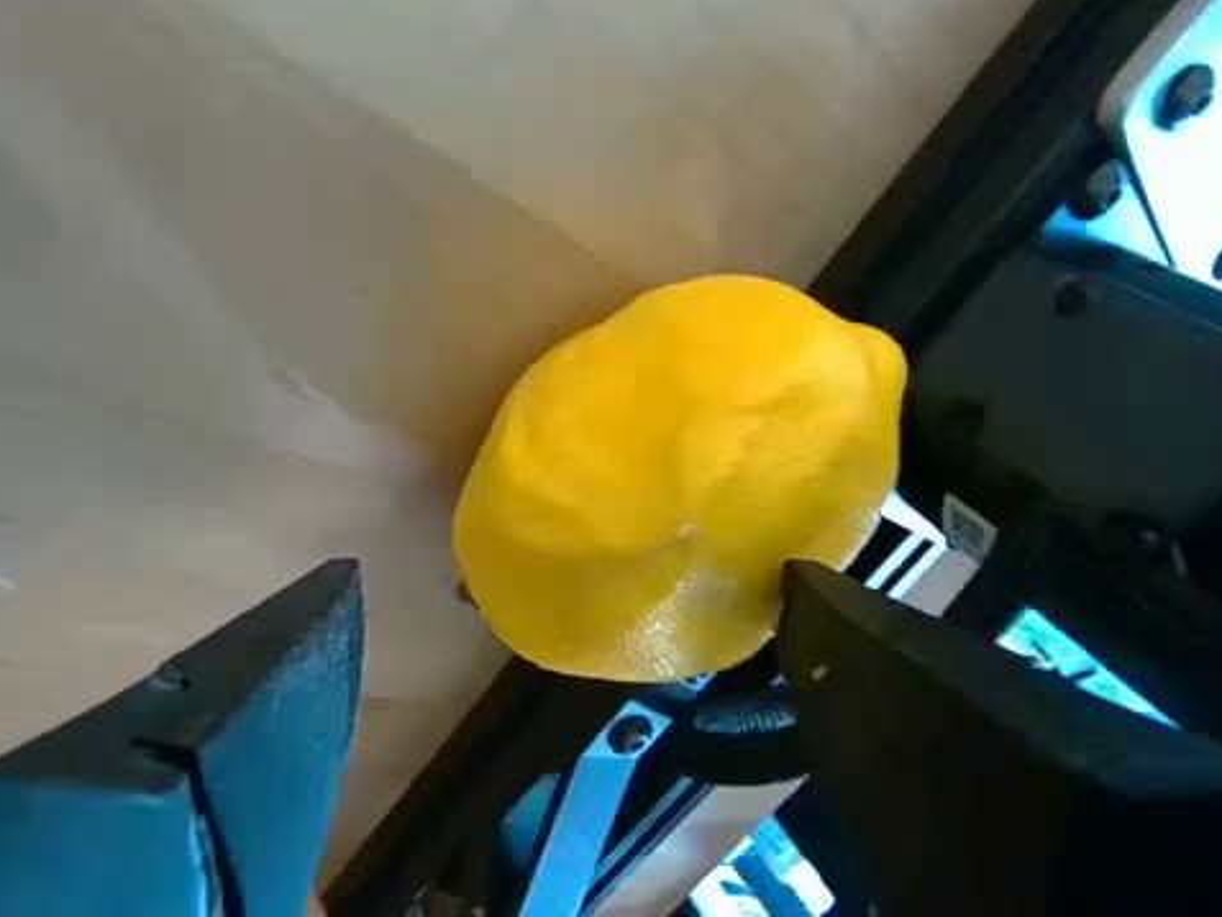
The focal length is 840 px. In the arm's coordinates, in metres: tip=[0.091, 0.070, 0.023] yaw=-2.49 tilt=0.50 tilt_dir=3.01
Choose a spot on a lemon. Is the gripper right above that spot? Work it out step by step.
Lemon: pixel (690, 475)
Spot straight below the gripper: (591, 594)
Error right in the image ≈ 0.011 m
Error up in the image ≈ 0.018 m
Image right, in the arm's axes = (cos(yaw), sin(yaw)) = (cos(-2.49), sin(-2.49)) = (-0.795, -0.606)
Image up, in the arm's axes = (-sin(yaw), cos(yaw)) = (0.606, -0.795)
Move = error right × image right + error up × image up = 0.011 × (-0.795, -0.606) + 0.018 × (0.606, -0.795) = (0.002, -0.021) m
New position = tip + move = (0.091, 0.070) + (0.002, -0.021) = (0.093, 0.049) m
Distance to move = √(0.002² + (-0.021)²) = 0.021 m
Lined up (within 0.02 m)? 0.021 ≥ 0.02, so no
